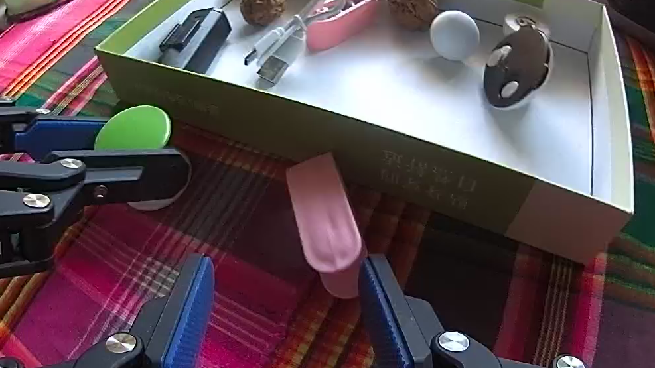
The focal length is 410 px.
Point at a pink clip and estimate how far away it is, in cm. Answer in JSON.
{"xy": [331, 239], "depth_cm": 12.1}
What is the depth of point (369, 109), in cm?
18.3
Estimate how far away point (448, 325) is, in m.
0.118
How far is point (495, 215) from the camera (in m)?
0.126
